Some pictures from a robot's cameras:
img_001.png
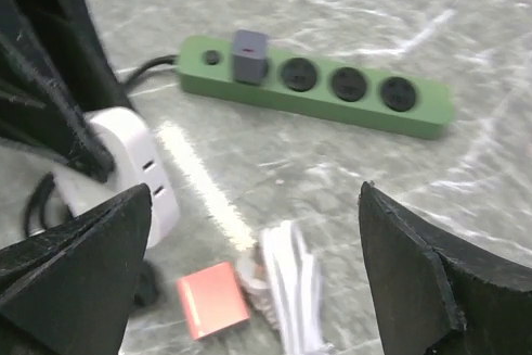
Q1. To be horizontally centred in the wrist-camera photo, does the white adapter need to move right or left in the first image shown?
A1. Right

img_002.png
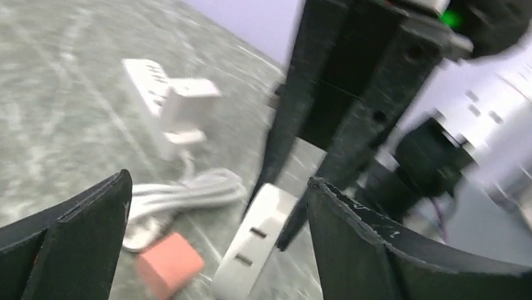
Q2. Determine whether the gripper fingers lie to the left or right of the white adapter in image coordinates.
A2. Right

